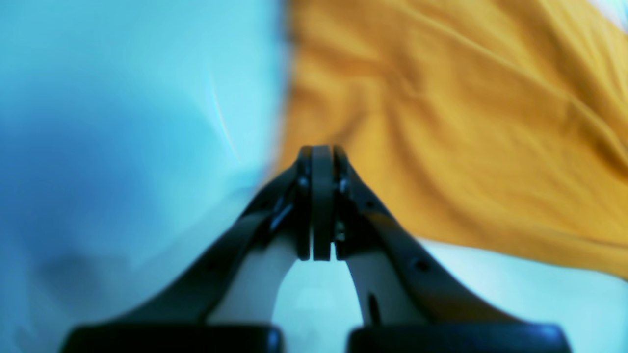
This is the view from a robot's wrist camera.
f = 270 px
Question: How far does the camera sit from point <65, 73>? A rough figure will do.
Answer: 15 cm

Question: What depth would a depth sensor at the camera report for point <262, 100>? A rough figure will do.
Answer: 17 cm

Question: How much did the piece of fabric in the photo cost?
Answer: The photo doesn't show what the fabric cost, so I can't tell.

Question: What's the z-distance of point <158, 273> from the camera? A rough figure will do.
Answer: 14 cm

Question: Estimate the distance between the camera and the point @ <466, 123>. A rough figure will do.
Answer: 21 cm

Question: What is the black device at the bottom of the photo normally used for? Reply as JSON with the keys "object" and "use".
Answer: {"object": "gripper", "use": "grasping and holding things"}

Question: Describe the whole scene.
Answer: A black gripper reaches in from the bottom of the picture, with its fingers close together at the centre. Beyond it, a blurry orange-yellow cloth with soft folds lies on a pale surface, and the left side of the view is tinted blue.

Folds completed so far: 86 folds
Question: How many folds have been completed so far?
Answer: 86 folds

